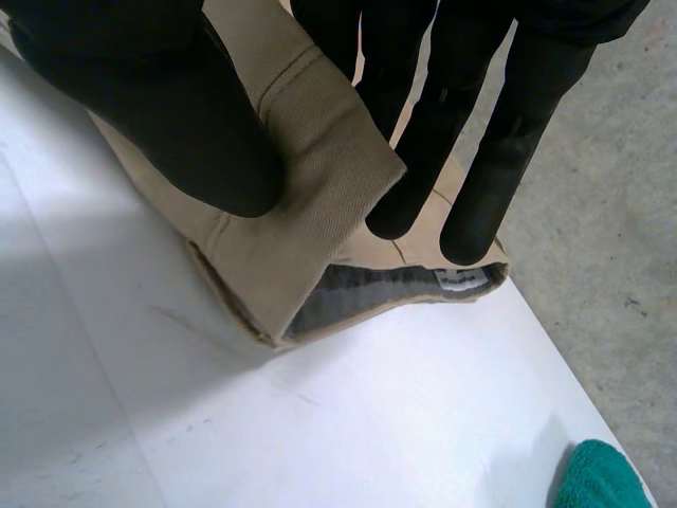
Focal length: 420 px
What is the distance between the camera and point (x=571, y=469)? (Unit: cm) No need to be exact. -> 31
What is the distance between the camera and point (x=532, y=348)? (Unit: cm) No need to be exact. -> 47
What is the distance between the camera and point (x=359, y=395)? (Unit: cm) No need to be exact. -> 20
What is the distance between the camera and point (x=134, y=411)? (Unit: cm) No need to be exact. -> 12
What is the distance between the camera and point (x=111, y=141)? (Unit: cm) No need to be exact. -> 17
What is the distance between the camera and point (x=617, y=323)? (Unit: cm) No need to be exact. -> 52
